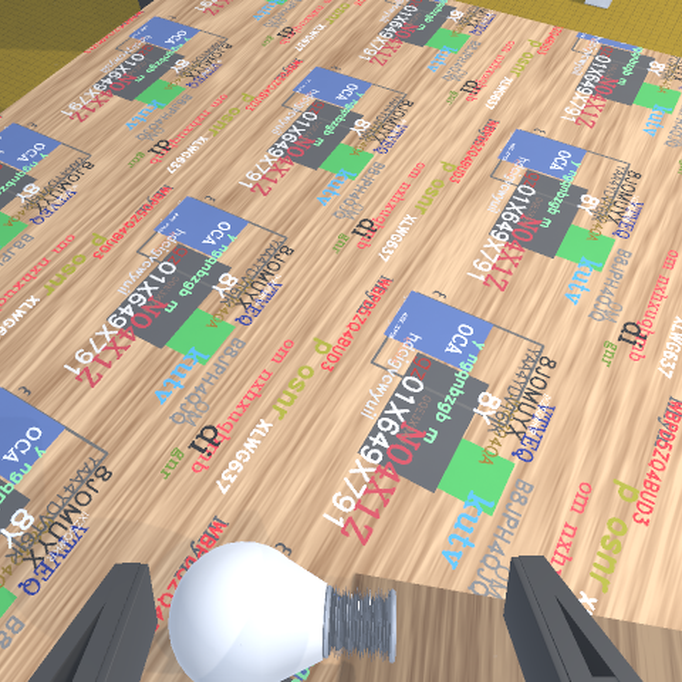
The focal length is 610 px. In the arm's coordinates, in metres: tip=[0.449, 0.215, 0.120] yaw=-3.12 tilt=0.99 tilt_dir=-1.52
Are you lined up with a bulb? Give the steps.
Bulb: at (269, 617)
Where the gripper would land if it went straight down: (344, 667)
Offset right in the image ≈ -0.025 m
Offset up in the image ≈ 0.012 m
Image right, in the arm's axes = (cos(yaw), sin(yaw)) = (cos(-3.12), sin(-3.12)) = (-1.000, -0.022)
Image up, in the arm's axes = (-sin(yaw), cos(yaw)) = (0.022, -1.000)
Move = offset right · image right + offset up · image up = -0.025 · (-1.000, -0.022) + 0.012 · (0.022, -1.000) = (0.025, -0.011) m
New position = tip + move = (0.449, 0.215) + (0.025, -0.011) = (0.474, 0.204) m
Distance to move = √(0.025² + (-0.011)²) = 0.027 m
Lined up (within 0.02 m)? 0.027 ≥ 0.02, so no
